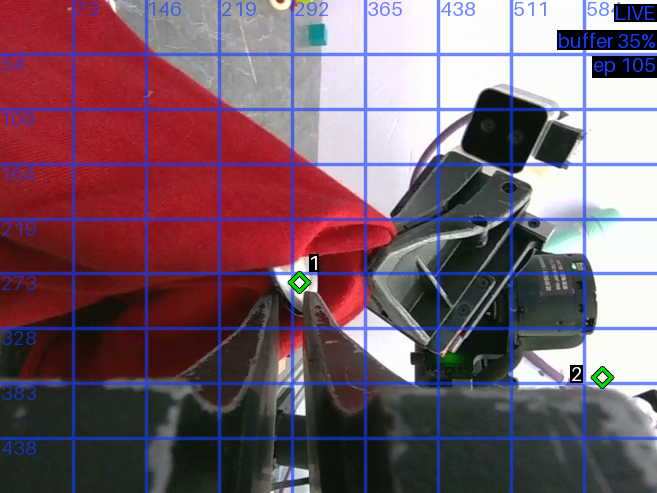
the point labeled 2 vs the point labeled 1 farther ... The point labeled 2.
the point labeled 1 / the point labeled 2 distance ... 82.6 centimetres.
